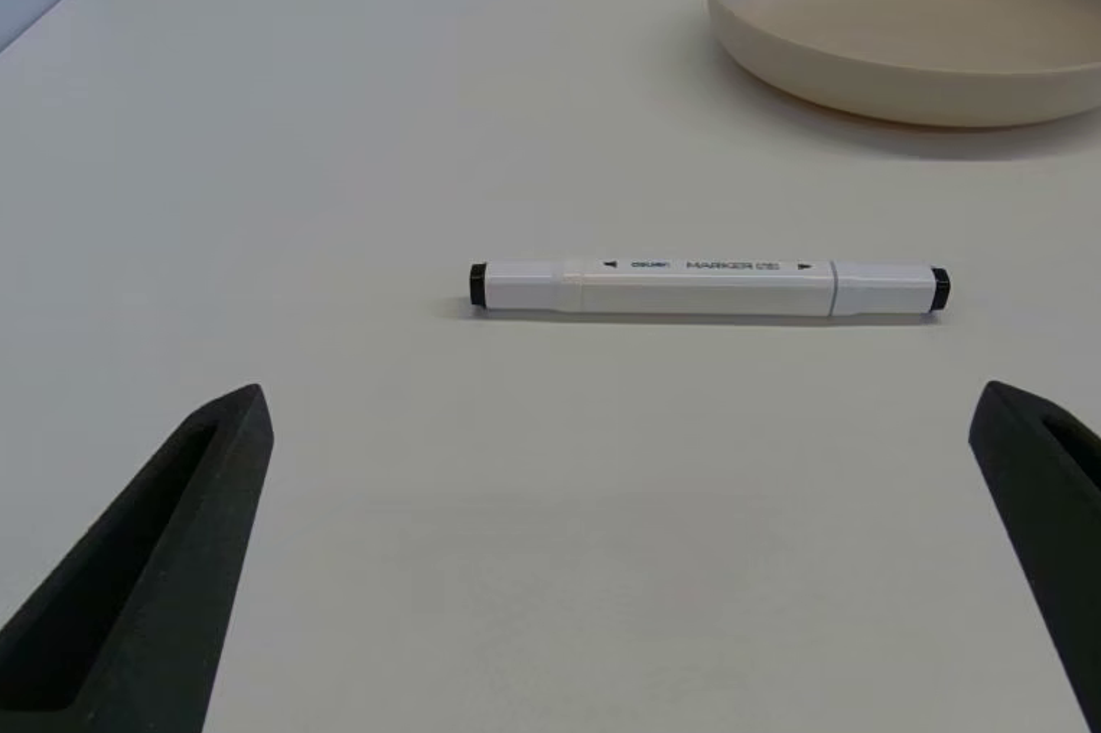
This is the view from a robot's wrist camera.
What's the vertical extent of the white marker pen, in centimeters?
The white marker pen rises 1.5 cm from the table.
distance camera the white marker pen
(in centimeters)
The white marker pen lies at roughly 29.4 cm from the camera.
